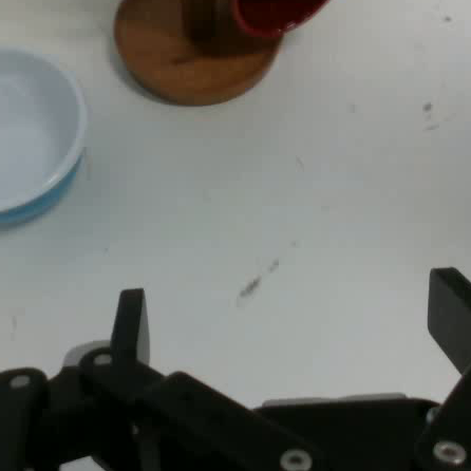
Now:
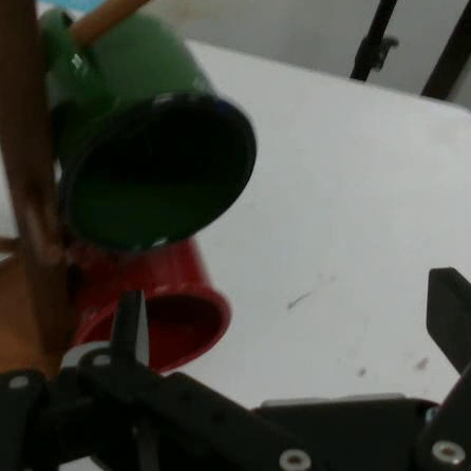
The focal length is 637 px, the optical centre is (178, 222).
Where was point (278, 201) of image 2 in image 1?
out of view
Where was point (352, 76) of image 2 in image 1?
out of view
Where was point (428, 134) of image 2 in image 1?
out of view
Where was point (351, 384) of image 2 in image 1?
[437, 35]
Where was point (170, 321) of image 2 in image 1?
out of view
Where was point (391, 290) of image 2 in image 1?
out of view
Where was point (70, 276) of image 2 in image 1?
out of view
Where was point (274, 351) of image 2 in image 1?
[370, 22]
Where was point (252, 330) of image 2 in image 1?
[349, 10]
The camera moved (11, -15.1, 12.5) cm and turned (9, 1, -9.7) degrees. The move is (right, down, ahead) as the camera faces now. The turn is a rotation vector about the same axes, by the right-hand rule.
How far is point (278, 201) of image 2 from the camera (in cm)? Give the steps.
Match in image 1: out of view, so can't triangulate
Depth ≈ 54.6 cm
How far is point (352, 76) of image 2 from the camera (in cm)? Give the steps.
Match in image 1: out of view, so can't triangulate
Depth ≈ 86.4 cm
